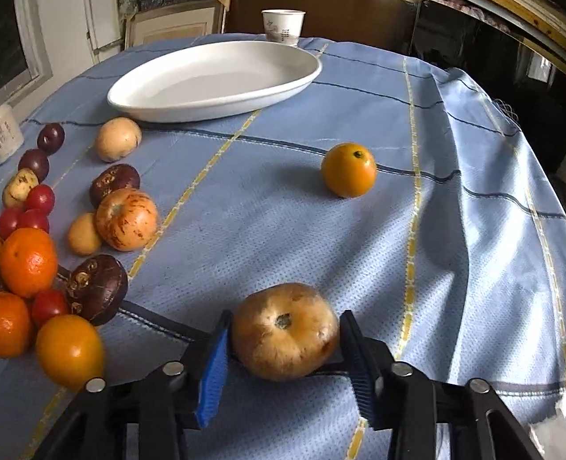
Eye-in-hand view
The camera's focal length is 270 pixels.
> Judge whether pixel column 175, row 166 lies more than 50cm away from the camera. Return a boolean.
False
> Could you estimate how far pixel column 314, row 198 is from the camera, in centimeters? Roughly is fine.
18cm.
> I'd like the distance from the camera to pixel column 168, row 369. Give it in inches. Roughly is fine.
About 3in from the camera.
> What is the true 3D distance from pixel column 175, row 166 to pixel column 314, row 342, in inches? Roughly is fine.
Approximately 7in.
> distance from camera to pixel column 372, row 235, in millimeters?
Approximately 162mm.
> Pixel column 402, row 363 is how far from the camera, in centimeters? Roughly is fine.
7cm.
